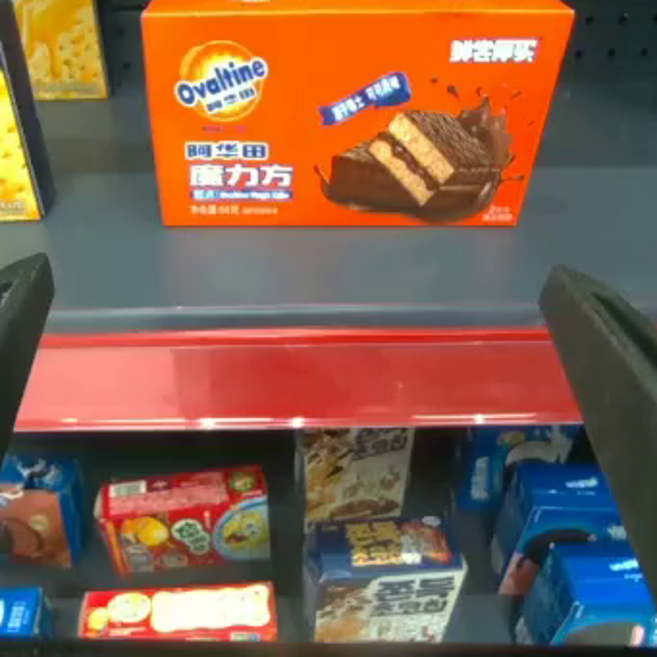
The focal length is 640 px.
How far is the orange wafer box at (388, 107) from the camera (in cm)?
27.1
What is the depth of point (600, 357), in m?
0.107
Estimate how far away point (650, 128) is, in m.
0.406
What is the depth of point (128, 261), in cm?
28.3
